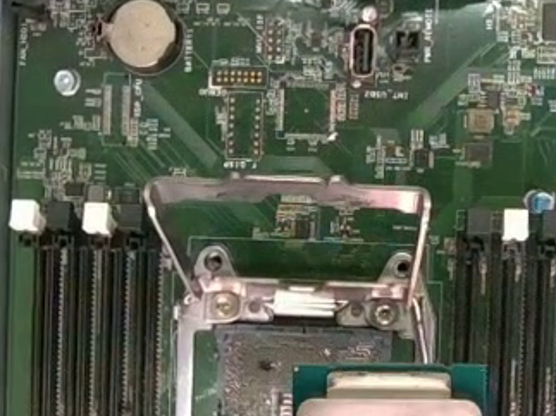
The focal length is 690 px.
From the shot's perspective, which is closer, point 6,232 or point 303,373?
point 303,373

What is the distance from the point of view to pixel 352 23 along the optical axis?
200mm

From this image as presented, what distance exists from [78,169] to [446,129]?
0.110 m

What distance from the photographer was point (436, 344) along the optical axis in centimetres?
19.6

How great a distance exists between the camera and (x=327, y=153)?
20.2 cm

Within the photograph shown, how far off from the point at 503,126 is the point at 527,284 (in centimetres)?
4.7

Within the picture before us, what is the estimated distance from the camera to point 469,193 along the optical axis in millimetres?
196

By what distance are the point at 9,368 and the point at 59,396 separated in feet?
0.057

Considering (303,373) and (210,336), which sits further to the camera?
(210,336)

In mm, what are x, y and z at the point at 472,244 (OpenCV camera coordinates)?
(56, 11, 191)

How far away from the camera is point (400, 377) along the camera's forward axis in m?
0.158

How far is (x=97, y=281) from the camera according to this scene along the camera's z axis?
20.8 centimetres

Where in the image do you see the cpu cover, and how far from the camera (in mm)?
[290,191], 203 mm

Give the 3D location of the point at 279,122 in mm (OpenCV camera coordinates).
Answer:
(1, -25, 203)

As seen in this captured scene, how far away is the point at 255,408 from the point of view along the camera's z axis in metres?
0.201

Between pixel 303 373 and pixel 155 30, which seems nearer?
pixel 303 373

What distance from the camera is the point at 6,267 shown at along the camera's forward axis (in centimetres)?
21.2

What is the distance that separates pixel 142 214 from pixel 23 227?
3.2 centimetres
